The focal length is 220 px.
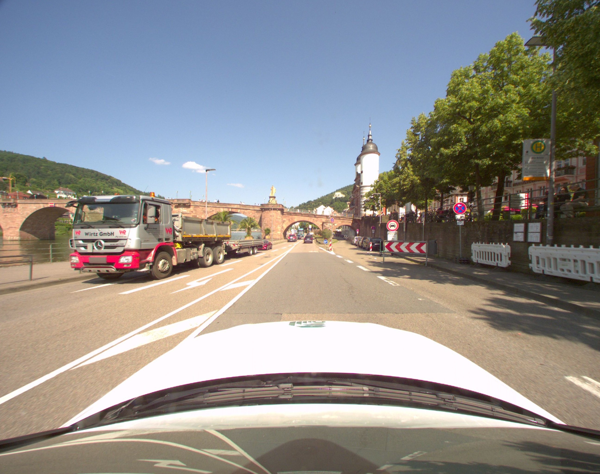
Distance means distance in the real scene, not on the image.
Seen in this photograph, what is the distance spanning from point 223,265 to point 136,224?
557 centimetres

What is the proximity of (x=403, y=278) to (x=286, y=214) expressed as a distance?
58.7 metres

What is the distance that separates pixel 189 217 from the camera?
1010 cm

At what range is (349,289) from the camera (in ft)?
20.7

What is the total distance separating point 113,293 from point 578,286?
12589 millimetres

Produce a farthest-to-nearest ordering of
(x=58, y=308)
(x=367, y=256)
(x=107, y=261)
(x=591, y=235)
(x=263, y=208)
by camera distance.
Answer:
(x=263, y=208), (x=367, y=256), (x=107, y=261), (x=591, y=235), (x=58, y=308)

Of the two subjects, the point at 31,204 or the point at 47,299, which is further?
the point at 31,204

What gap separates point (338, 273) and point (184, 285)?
564 cm

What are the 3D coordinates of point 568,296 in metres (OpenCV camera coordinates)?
(5.80, 1.32, 4.93)

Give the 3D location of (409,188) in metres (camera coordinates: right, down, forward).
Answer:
(8.66, -3.82, 18.42)

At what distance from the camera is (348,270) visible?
988cm

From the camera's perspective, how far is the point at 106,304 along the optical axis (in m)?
5.36

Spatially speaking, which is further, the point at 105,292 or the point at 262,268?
the point at 262,268

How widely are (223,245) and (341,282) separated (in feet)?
29.8

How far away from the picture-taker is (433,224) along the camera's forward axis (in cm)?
1517

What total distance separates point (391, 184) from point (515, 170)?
120 ft

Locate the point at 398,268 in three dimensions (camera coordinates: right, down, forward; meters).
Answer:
(4.30, 1.50, 10.28)

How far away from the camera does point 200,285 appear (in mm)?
7214

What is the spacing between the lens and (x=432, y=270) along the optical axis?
31.8 ft

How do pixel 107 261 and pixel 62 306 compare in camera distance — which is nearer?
pixel 62 306

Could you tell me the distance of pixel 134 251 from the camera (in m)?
7.49

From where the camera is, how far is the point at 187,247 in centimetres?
1142

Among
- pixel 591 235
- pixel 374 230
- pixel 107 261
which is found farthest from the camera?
pixel 374 230
